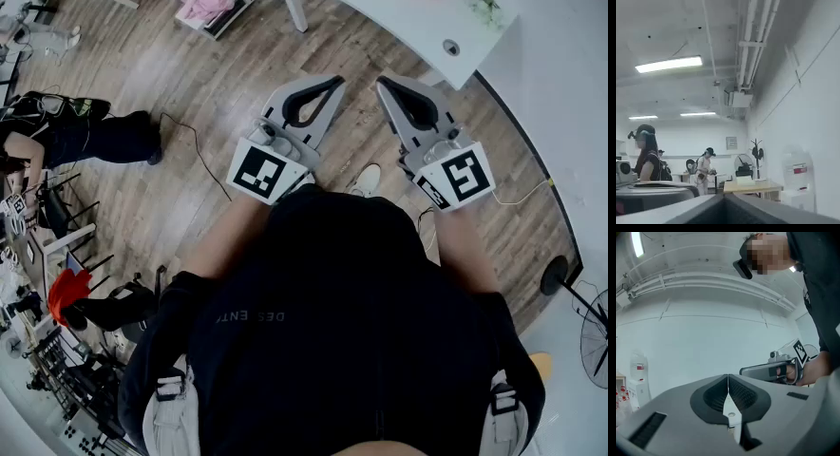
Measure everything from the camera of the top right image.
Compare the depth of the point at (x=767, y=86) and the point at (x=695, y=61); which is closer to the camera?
the point at (x=695, y=61)

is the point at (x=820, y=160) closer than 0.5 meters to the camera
no

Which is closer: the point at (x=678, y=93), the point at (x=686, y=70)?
The point at (x=686, y=70) is closest.

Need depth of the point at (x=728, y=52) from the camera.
Looks like 3.03 meters.

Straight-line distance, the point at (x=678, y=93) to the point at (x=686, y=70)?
1.33 meters

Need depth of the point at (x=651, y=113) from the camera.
The camera is 5.31 meters from the point at (x=651, y=113).

